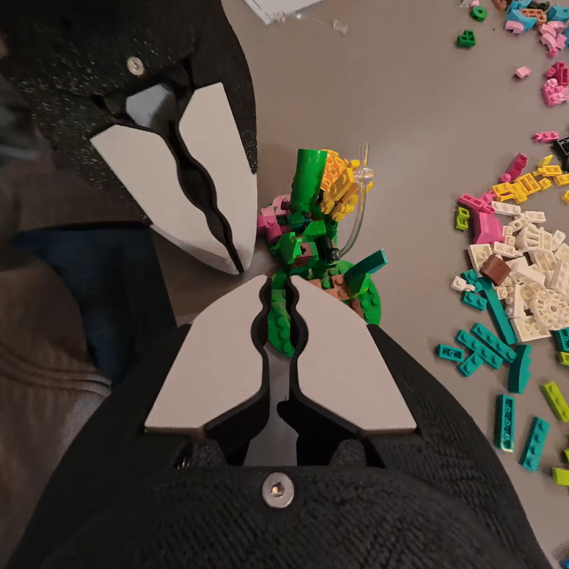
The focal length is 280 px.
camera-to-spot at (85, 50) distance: 10.6 cm
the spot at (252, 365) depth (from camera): 7.9 cm
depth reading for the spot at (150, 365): 7.9 cm
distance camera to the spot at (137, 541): 4.2 cm
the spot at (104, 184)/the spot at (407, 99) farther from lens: The spot at (407, 99)
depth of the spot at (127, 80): 11.3 cm
